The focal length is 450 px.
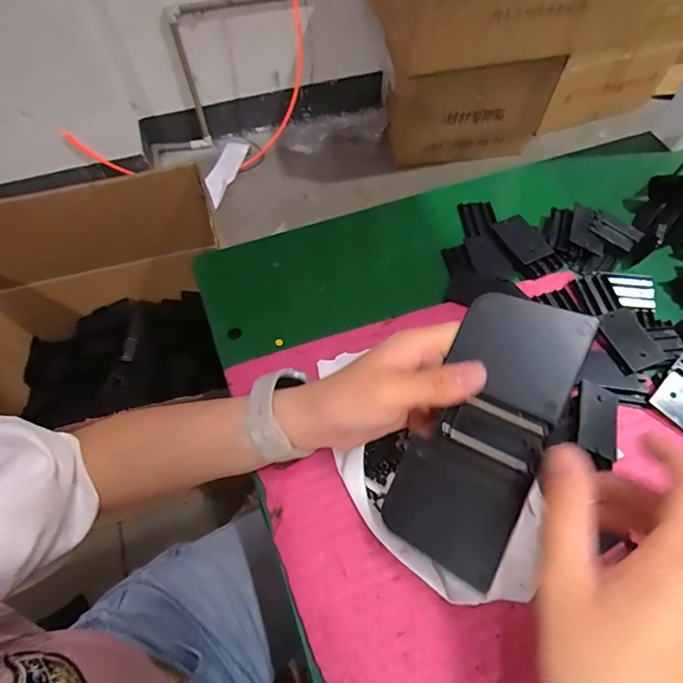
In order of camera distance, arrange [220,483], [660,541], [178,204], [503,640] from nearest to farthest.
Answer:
[660,541] → [503,640] → [178,204] → [220,483]

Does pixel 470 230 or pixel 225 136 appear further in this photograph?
pixel 225 136

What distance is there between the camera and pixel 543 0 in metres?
1.077

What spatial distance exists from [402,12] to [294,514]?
1.212m

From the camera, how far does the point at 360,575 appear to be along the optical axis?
0.991ft

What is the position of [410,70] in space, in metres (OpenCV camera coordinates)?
(0.189, -0.734, 1.229)

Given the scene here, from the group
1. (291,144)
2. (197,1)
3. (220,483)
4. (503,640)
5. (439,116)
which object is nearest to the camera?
(503,640)

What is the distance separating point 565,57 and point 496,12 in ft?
1.448

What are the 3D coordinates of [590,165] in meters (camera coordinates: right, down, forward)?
(0.279, -0.196, 0.502)

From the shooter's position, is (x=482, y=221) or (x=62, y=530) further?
(x=482, y=221)

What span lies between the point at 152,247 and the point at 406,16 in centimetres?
82.7

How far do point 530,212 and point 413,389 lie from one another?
0.315 meters

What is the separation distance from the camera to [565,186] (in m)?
0.494

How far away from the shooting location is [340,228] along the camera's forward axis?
448mm

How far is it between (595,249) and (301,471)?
1.123 feet

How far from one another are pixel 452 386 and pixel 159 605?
15.88 inches

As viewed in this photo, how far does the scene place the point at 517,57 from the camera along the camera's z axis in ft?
4.157

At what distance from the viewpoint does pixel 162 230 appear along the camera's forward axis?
3.378 feet

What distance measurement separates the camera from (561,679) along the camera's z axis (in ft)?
0.572

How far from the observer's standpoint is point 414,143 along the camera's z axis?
148.3cm

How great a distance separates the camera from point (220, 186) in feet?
5.022

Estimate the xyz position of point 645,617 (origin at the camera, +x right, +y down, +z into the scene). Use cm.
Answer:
(11.3, 10.3, 16.5)

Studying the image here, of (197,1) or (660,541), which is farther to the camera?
(197,1)
